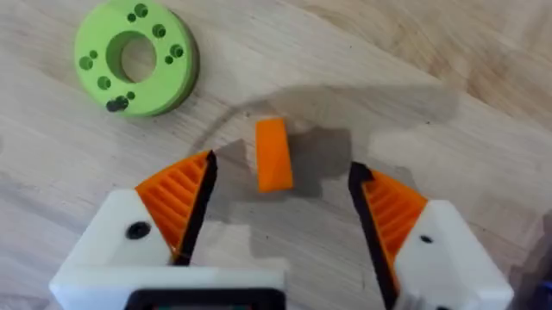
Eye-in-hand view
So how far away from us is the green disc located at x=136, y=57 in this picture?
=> I'd say 9.9 inches.
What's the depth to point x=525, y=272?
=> Somewhere near 10.7 inches.
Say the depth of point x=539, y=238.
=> I'd say 10.5 inches.
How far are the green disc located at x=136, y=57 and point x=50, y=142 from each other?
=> Looks like 4.0 inches.
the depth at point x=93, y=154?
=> Point x=93, y=154 sits about 10.3 inches away.
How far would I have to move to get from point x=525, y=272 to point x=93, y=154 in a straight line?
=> Close to 15.0 inches.
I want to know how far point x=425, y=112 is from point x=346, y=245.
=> Straight line: 5.1 inches.
